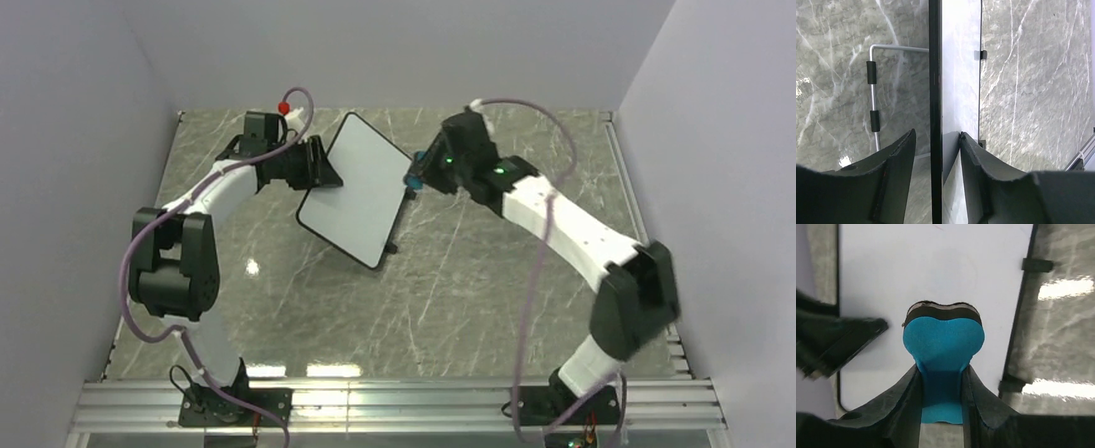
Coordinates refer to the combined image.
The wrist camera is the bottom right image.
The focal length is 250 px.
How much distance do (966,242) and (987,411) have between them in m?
0.218

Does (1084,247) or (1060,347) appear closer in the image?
(1084,247)

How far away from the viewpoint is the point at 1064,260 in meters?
0.273

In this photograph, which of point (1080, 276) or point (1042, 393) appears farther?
point (1042, 393)

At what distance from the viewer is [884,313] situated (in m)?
0.301

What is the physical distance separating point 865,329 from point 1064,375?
0.772 ft

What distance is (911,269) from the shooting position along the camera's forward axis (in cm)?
27.5

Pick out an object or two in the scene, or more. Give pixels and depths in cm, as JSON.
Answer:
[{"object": "blue bone-shaped eraser", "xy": [942, 337], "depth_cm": 11.6}, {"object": "black-framed white whiteboard", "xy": [934, 258], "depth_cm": 26.9}]

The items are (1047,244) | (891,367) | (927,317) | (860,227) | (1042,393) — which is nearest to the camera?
(927,317)

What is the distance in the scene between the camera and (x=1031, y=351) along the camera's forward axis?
0.310 metres

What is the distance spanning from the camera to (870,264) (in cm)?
27.4

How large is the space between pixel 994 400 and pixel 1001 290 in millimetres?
214

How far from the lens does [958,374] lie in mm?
129

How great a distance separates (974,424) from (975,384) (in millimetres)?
43

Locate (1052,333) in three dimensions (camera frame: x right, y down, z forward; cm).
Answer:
(12.7, -0.3, 29.1)

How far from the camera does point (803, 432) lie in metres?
0.036

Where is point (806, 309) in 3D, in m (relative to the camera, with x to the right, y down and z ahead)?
(-0.163, -0.031, 0.294)

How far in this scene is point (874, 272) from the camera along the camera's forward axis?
27.7cm
